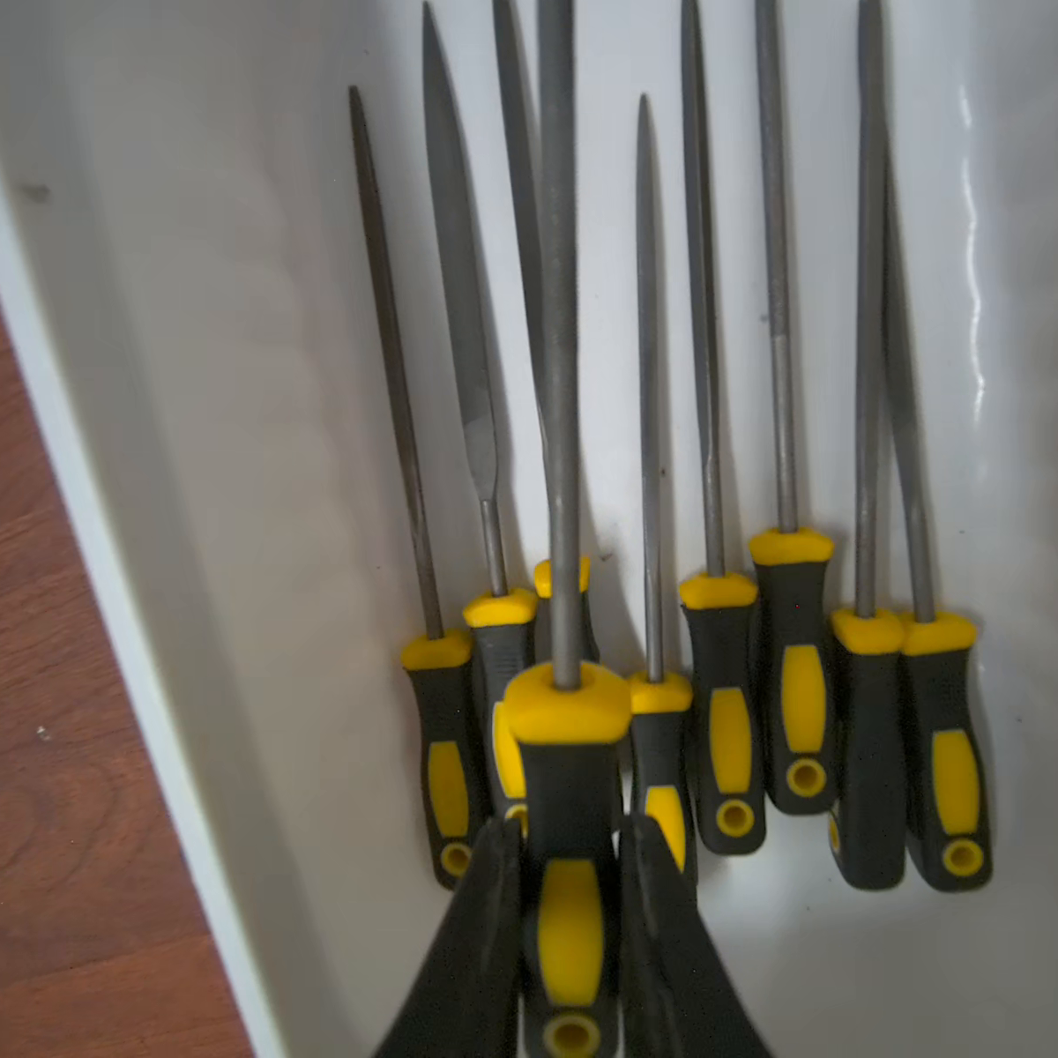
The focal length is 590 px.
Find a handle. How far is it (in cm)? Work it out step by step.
Position in the image: (946, 769)
Edge pixels: (935, 619), (952, 891)
Size in the image = √((952 - 935)² + (891 - 619)²) = 273 px
True size ≈ 5.8 cm
Depth = focal length × true size / size in the image = 590 × 5.8 / 273 = 12.5 cm
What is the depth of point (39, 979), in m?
0.20
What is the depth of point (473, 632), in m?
0.14
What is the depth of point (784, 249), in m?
0.12
